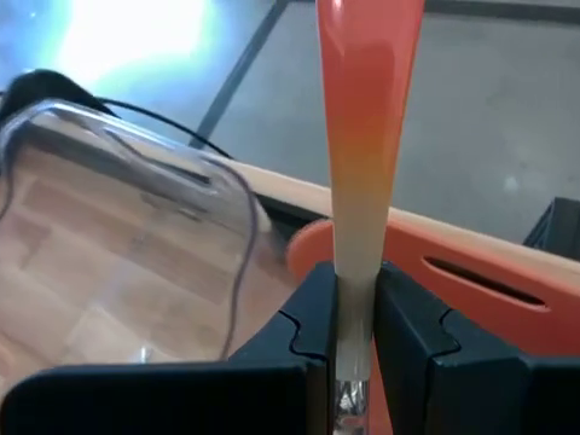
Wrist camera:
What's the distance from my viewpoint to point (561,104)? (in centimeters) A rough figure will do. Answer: Estimated at 104 centimeters.
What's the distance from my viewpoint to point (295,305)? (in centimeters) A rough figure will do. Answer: Estimated at 8 centimeters.
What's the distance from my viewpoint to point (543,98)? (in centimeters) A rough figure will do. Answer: Estimated at 107 centimeters.
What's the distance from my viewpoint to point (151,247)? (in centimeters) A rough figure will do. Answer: Estimated at 29 centimeters.
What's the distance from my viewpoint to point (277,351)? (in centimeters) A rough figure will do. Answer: Estimated at 6 centimeters.
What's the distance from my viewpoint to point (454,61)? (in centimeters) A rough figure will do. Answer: Estimated at 121 centimeters.
